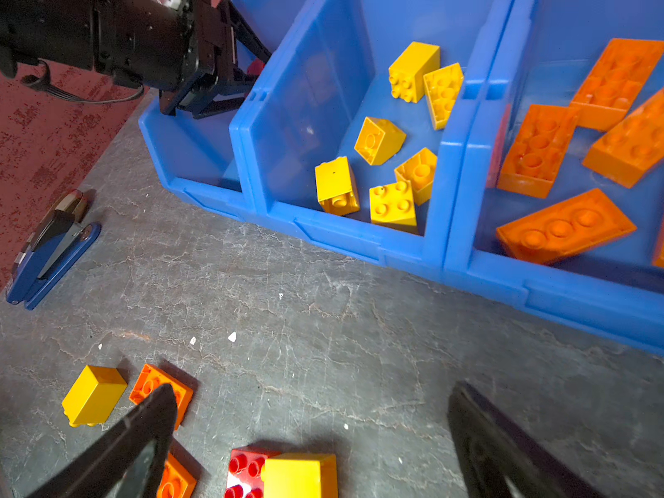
The orange brick at pixel (585, 222) lies to the gripper's right.
The straight-line distance between the gripper tips and the yellow square brick at pixel (294, 474) is 4.5 inches.
Seen from the wrist camera, the orange brick at pixel (585, 222) sits off the gripper axis vertically, at 0.7 inches up.
